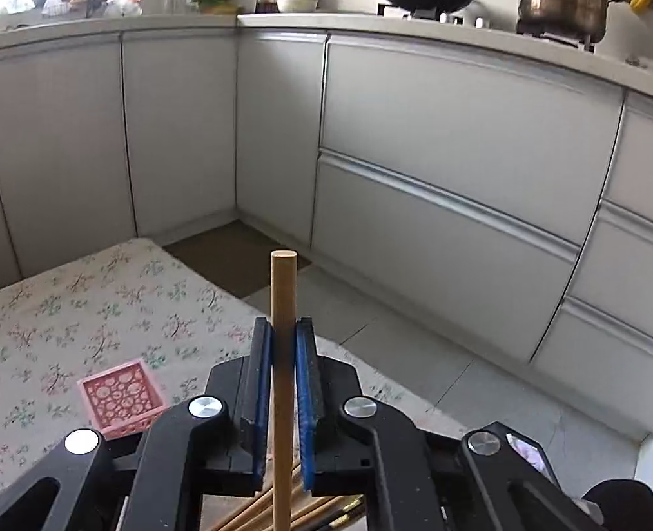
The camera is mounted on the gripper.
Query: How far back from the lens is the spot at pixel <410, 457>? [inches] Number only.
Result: 2.6
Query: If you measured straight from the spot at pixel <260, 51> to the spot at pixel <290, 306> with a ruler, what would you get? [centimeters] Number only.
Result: 116.4
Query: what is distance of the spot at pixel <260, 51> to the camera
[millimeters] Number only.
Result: 1062
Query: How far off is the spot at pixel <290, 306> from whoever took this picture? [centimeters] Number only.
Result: 11.5
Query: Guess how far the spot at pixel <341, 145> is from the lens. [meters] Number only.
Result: 1.009
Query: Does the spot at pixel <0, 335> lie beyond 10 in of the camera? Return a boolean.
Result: true
